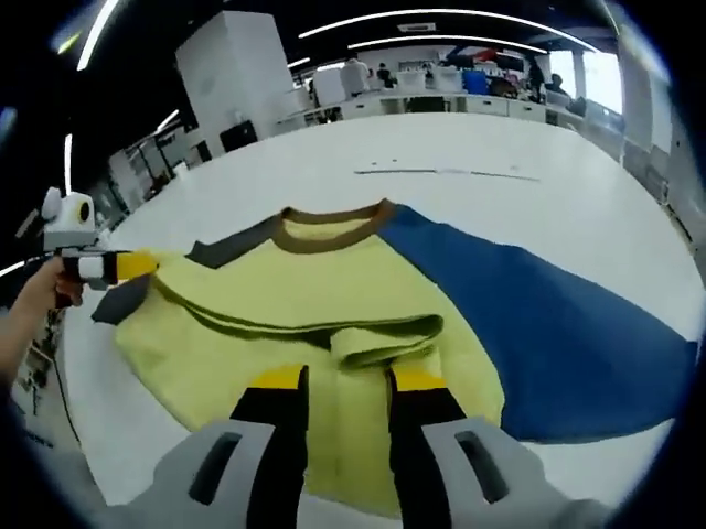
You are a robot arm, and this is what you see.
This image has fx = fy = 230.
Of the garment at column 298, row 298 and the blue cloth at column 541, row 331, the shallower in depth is the blue cloth.
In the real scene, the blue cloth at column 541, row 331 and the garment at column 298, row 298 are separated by 0.175 meters, point to point.
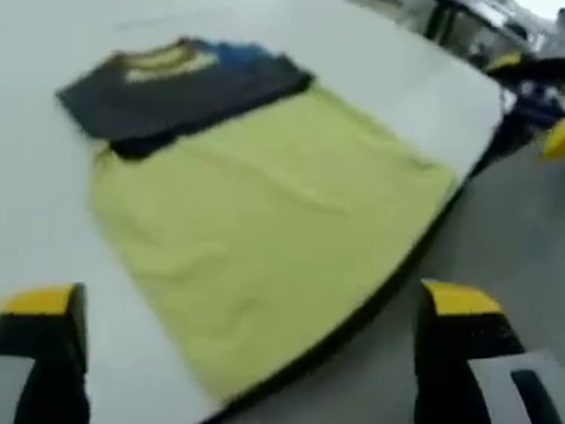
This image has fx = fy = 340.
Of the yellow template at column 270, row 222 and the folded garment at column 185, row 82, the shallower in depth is the yellow template.
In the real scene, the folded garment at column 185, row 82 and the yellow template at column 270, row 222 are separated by 0.234 meters, point to point.
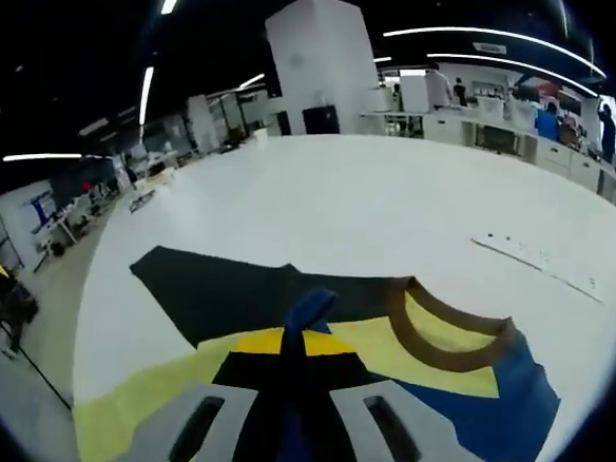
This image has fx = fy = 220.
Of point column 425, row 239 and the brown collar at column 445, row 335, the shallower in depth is the brown collar at column 445, row 335.
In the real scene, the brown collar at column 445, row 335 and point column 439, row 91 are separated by 4.374 meters, point to point.
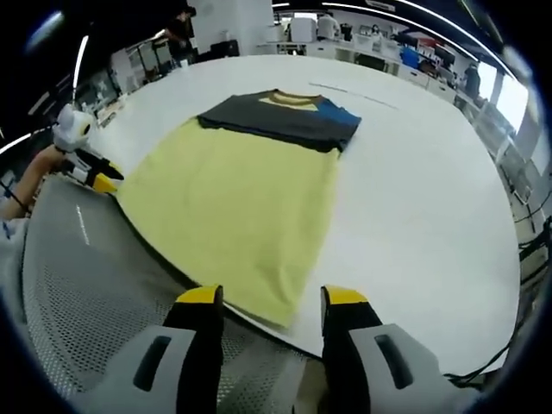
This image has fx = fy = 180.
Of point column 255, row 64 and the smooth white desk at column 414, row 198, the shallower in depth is the smooth white desk at column 414, row 198.
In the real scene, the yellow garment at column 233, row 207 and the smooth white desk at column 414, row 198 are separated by 0.249 meters, point to point.
